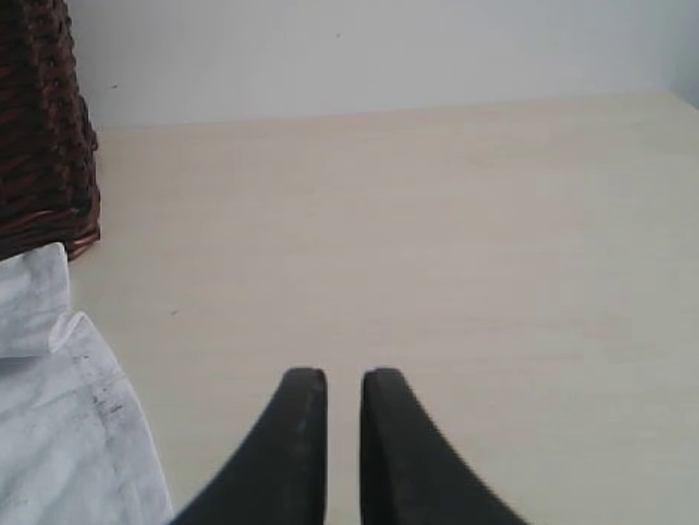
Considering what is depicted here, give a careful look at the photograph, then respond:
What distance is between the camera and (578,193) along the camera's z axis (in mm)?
586

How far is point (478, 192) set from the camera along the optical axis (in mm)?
591

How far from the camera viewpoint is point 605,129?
2.259ft

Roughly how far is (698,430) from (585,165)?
0.970 ft

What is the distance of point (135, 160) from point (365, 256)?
0.253 metres

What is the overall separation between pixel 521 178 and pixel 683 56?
0.260 m

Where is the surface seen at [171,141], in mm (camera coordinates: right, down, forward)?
(-166, -113, 679)

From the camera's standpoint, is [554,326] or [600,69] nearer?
[554,326]

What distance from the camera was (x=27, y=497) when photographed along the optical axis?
13.48 inches

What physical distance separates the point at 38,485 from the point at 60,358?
92mm

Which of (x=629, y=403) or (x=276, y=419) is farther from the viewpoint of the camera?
(x=629, y=403)

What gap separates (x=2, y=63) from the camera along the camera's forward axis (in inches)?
17.22

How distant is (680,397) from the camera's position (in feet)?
1.316

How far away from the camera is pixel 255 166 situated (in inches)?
24.95

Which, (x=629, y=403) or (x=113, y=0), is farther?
(x=113, y=0)

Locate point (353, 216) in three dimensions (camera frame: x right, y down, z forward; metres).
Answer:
(0.003, -0.036, 0.562)

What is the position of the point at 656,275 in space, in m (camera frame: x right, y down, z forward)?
(0.202, 0.008, 0.493)

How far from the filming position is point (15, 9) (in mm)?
424

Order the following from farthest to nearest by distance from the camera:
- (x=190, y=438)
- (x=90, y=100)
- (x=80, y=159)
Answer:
(x=90, y=100)
(x=80, y=159)
(x=190, y=438)

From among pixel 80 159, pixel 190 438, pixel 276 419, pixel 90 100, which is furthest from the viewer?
pixel 90 100

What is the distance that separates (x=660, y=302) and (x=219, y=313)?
27.6 cm

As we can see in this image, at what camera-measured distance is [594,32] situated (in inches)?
27.62

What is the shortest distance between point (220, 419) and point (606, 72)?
1.775 ft
